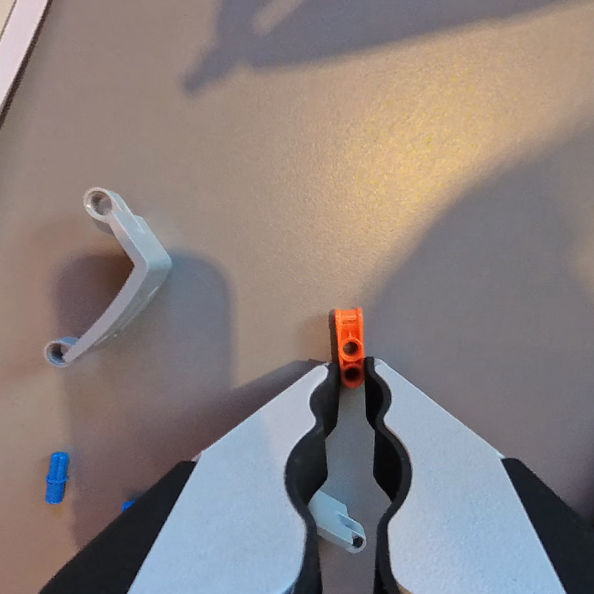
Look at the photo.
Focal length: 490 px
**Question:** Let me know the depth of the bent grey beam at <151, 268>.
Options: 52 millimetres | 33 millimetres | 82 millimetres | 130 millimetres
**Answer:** 130 millimetres

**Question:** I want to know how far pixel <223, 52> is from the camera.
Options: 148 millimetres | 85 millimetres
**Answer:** 148 millimetres

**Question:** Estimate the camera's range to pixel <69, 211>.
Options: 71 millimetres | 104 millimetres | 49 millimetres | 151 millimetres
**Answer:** 151 millimetres

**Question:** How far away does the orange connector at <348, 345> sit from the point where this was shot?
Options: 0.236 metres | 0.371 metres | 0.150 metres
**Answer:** 0.150 metres

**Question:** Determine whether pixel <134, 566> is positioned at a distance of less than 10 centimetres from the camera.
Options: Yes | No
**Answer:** Yes

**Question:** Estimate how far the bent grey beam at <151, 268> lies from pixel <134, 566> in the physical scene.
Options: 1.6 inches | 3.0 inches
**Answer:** 3.0 inches

